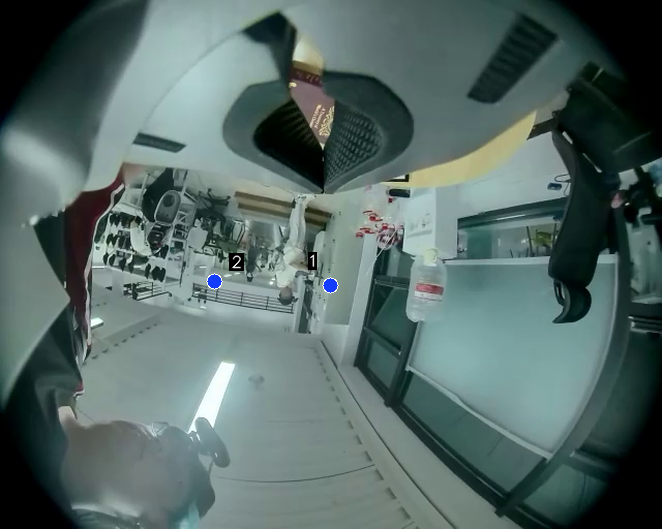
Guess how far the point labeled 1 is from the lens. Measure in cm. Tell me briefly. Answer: Somewhere near 218 centimetres.
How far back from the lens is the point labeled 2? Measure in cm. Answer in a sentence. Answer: The point labeled 2 sits about 465 centimetres away.
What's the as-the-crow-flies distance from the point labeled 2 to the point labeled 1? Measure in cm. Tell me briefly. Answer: Somewhere around 462 centimetres.
